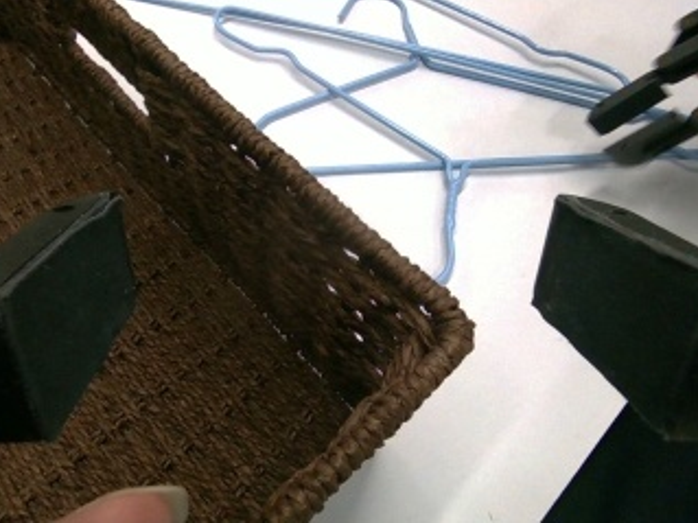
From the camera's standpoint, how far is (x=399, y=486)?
205 mm

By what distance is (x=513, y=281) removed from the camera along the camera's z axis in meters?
0.272

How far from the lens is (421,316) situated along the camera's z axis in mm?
118

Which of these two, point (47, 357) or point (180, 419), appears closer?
point (47, 357)

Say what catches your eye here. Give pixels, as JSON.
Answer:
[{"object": "hangers", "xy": [458, 165]}]

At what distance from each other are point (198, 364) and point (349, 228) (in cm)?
12.7

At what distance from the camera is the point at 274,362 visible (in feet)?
0.728

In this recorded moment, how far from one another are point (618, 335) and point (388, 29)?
36.3 centimetres

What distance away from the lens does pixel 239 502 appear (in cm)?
18.7

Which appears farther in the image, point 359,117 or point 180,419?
point 359,117

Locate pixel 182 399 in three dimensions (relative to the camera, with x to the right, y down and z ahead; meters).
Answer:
(-0.074, 0.061, 0.205)

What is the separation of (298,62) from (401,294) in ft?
0.903

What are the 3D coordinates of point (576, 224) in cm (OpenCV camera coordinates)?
(4.0, -0.7, 8.7)

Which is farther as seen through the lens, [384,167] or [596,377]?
[384,167]

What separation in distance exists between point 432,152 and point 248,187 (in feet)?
0.618

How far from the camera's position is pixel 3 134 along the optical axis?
0.882 ft

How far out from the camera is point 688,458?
0.235 metres

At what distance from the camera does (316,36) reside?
1.202ft
